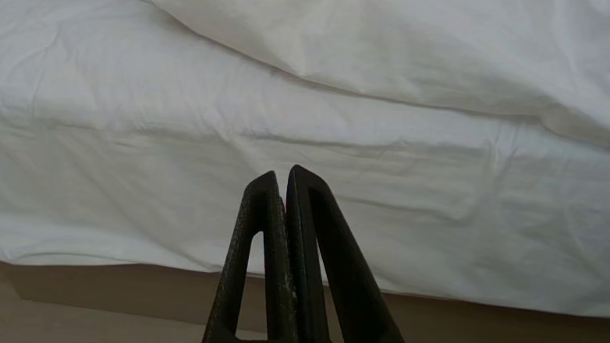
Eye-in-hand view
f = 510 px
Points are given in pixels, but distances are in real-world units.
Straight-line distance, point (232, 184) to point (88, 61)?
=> 22.9 cm
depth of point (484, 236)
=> 60.8 cm
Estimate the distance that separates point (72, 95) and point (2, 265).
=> 58.2 cm
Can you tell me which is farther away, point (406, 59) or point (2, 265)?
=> point (2, 265)
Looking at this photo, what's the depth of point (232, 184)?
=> 60.4 cm
